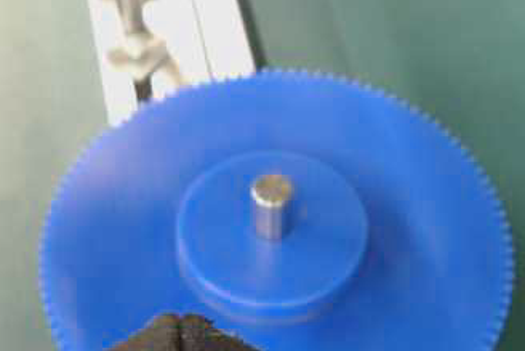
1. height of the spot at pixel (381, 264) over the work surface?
1.9 in
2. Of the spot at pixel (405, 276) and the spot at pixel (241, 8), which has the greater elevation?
The spot at pixel (405, 276)
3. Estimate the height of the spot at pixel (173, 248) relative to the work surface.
1.9 in
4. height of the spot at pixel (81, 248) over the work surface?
1.9 in
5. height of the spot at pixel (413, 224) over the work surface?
2.0 in
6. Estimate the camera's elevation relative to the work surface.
12.5 in
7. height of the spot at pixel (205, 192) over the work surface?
2.3 in
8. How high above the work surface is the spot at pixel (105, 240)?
1.9 in
